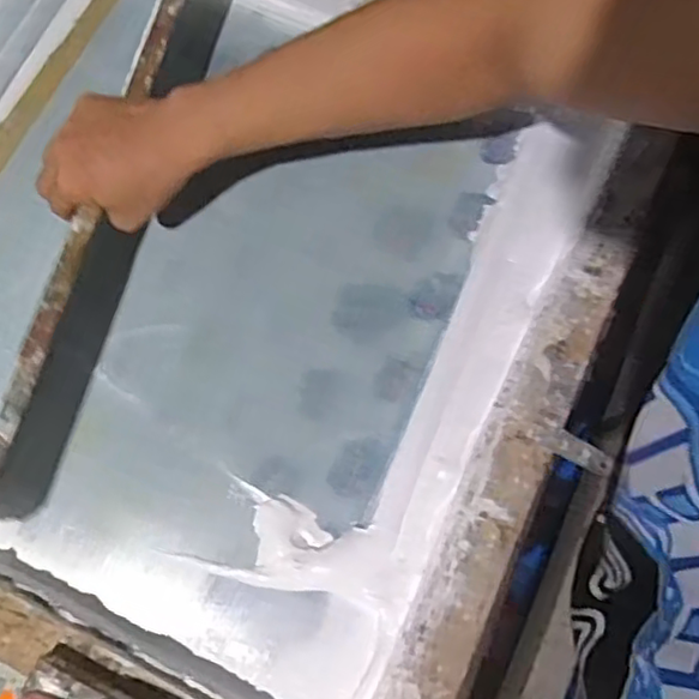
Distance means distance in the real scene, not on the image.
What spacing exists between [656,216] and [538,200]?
0.09 metres

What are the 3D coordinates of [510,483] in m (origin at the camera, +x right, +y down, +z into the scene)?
(0.105, 0.089, 0.508)

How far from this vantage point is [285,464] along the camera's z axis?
542mm

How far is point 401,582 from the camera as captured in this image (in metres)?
0.52

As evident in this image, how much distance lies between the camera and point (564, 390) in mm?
526

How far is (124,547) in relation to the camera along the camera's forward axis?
20.47 inches

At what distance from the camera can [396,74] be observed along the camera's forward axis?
0.39m

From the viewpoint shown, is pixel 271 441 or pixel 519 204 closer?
pixel 271 441

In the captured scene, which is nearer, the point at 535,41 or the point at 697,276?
the point at 535,41

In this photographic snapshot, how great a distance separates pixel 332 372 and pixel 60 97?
0.33 metres

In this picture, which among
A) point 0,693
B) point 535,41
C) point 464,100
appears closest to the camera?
point 535,41

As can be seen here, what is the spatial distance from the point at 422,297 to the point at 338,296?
0.07m

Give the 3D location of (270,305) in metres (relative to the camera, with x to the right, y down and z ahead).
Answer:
(-0.066, -0.037, 0.566)

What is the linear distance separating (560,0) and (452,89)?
71mm

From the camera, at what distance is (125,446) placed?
0.54 m

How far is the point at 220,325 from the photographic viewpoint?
557 millimetres

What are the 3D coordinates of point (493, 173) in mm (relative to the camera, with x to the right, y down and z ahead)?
(117, -150, 608)

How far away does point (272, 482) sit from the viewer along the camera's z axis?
0.54m

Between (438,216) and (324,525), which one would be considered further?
(438,216)

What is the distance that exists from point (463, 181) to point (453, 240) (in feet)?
0.17

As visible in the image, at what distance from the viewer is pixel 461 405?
559 mm

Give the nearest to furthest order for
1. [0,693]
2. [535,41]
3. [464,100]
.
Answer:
[535,41], [464,100], [0,693]

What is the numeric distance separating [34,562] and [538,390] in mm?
389
